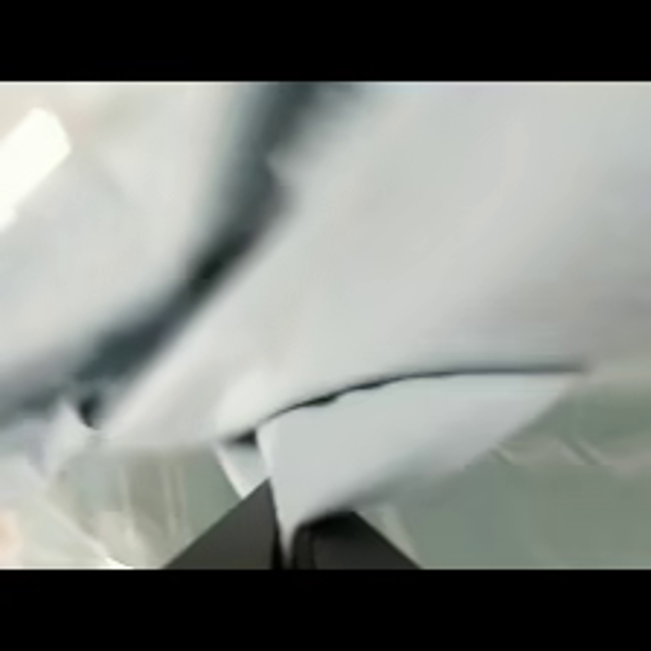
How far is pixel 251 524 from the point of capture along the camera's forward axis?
0.506ft

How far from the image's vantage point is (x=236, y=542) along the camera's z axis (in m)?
0.14

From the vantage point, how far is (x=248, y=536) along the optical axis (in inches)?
5.80

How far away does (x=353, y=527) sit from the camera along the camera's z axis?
0.15m
